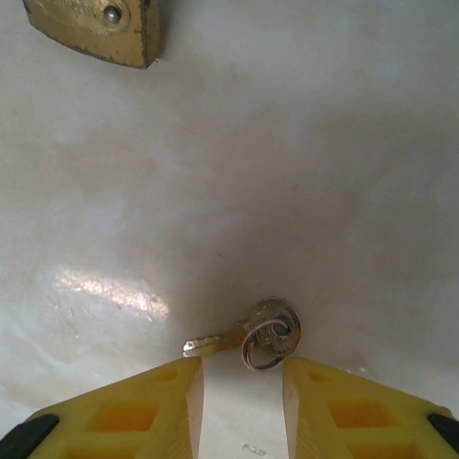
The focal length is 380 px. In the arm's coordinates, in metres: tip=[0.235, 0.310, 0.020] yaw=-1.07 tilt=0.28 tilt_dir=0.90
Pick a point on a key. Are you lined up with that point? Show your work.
Key: pixel (255, 338)
Spot straight below the gripper: (247, 354)
Offset right in the picture ≈ 0.003 m
Offset up in the picture ≈ 0.005 m
Picture right, in the arm's axes = (cos(yaw), sin(yaw)) = (cos(-1.07), sin(-1.07)) = (0.480, -0.877)
Picture up, in the arm's axes = (-sin(yaw), cos(yaw)) = (0.877, 0.480)
Move = offset right * picture right + offset up * picture up = 0.003 * (0.480, -0.877) + 0.005 * (0.877, 0.480) = (0.006, 0.000) m
Target = tip + move = (0.235, 0.310) + (0.006, 0.000) = (0.241, 0.310) m
Length of the move = sqrt(0.006^2 + 0.000^2) = 0.006 m
Lined up (within 0.02 m)? 0.006 < 0.02, so yes
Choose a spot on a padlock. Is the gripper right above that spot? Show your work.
Padlock: pixel (98, 29)
Spot straight below the gripper: (247, 354)
Offset right in the picture ≈ -0.029 m
Offset up in the picture ≈ 0.080 m
Picture right, in the arm's axes = (cos(yaw), sin(yaw)) = (cos(-1.07), sin(-1.07)) = (0.480, -0.877)
Picture up, in the arm's axes = (-sin(yaw), cos(yaw)) = (0.877, 0.480)
Move = offset right * picture right + offset up * picture up = -0.029 * (0.480, -0.877) + 0.080 * (0.877, 0.480) = (0.056, 0.064) m
Target = tip + move = (0.235, 0.310) + (0.056, 0.064) = (0.291, 0.374) m
Length of the move = sqrt(0.056^2 + 0.064^2) = 0.085 m
Lined up (within 0.02 m)? 0.085 >= 0.02, so no
